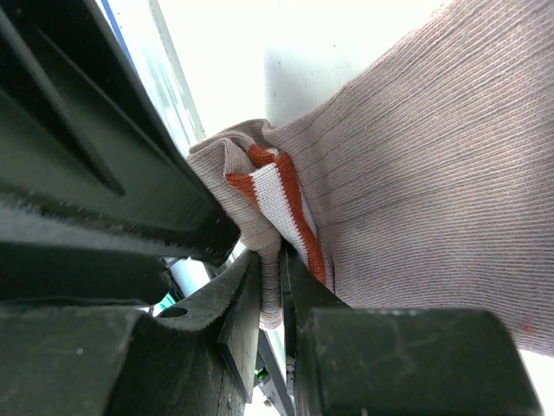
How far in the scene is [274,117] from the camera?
0.136m

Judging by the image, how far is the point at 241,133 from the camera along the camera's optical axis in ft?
0.412

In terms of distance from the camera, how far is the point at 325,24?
94 mm

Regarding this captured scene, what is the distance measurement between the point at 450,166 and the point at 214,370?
0.229 ft

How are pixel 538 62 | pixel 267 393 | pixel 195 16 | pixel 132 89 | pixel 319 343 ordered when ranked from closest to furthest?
pixel 319 343 → pixel 538 62 → pixel 132 89 → pixel 195 16 → pixel 267 393

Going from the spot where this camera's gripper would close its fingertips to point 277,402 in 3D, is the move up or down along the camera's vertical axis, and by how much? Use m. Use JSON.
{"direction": "down", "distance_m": 0.187}

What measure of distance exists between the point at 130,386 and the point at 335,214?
90 millimetres

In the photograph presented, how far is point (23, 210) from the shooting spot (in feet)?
0.177

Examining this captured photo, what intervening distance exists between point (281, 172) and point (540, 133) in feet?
0.226

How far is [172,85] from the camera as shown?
0.206 metres

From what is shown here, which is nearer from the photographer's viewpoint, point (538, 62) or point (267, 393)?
point (538, 62)

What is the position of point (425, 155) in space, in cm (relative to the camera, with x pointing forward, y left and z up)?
(8.3, -3.5, 1.2)

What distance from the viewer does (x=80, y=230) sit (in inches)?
2.47

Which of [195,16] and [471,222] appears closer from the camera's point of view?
[471,222]

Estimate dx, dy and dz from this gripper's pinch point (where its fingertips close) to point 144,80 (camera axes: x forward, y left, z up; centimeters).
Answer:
(9.2, 9.4, 10.9)

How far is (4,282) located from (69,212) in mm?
42

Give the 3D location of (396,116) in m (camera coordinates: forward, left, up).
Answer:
(0.085, -0.028, 0.022)

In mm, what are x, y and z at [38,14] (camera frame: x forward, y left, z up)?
(72, 53, 41)

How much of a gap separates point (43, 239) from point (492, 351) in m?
0.070

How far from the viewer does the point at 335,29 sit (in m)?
0.092

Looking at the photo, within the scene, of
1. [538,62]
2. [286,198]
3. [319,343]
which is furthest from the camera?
[286,198]

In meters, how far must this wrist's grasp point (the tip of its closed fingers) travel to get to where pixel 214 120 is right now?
0.080

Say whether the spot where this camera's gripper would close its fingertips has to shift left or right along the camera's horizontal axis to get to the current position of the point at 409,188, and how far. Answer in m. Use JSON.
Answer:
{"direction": "right", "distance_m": 0.039}

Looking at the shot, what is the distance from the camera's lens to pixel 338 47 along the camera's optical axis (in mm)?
94

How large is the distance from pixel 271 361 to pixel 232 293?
10.27 inches

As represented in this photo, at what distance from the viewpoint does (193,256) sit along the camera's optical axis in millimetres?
87

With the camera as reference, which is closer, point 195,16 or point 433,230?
point 433,230
